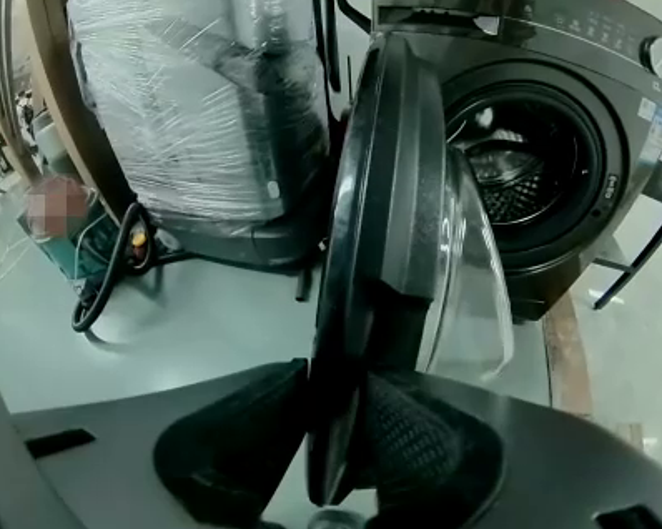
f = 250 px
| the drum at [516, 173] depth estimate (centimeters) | 75.3 |
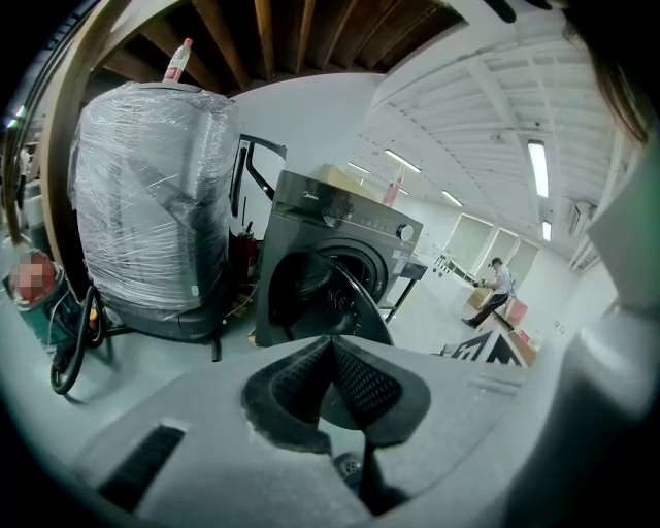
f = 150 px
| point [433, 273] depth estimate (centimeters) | 325.1 |
